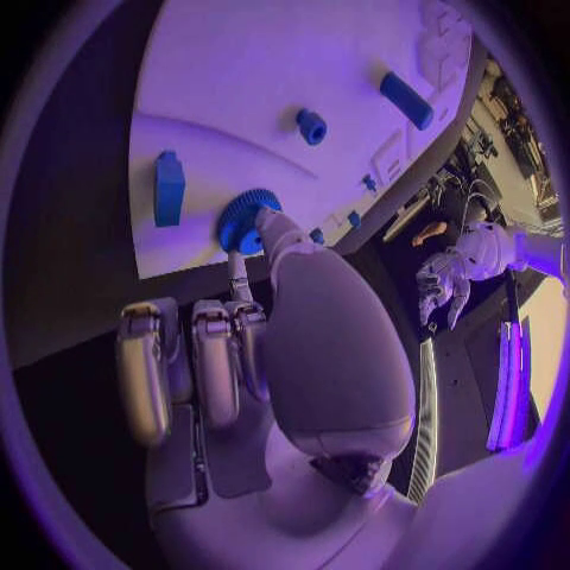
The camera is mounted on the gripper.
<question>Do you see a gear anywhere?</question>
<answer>yes</answer>
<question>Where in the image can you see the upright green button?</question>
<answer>upright green button not found</answer>
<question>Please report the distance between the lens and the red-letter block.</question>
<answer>red-letter block not visible</answer>
